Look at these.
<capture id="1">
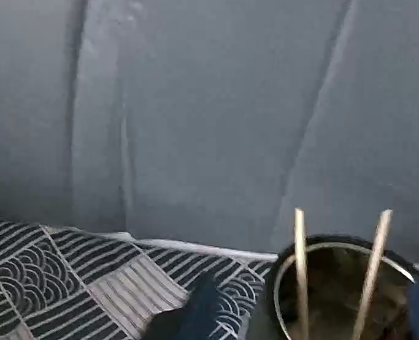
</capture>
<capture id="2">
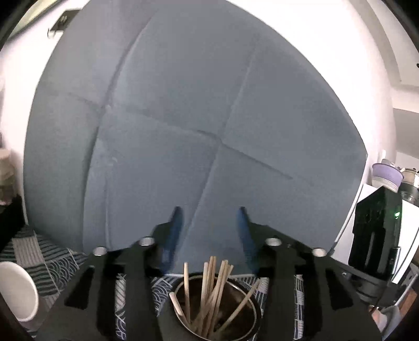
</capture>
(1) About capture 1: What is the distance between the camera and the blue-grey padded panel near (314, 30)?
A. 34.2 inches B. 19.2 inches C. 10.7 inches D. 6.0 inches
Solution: C. 10.7 inches
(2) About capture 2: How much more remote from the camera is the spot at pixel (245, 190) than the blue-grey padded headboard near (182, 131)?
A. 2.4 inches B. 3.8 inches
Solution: A. 2.4 inches
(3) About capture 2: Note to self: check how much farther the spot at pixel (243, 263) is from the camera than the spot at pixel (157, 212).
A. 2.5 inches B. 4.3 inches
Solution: B. 4.3 inches
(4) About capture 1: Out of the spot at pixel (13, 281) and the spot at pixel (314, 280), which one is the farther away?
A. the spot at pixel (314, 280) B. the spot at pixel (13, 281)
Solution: B. the spot at pixel (13, 281)
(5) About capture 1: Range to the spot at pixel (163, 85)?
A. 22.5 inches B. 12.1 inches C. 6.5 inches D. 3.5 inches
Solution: B. 12.1 inches
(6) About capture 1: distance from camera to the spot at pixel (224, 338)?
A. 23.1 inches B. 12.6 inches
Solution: B. 12.6 inches
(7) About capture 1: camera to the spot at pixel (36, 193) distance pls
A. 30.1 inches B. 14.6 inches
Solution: B. 14.6 inches
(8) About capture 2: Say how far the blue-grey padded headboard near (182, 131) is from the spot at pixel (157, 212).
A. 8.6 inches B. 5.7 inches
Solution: B. 5.7 inches
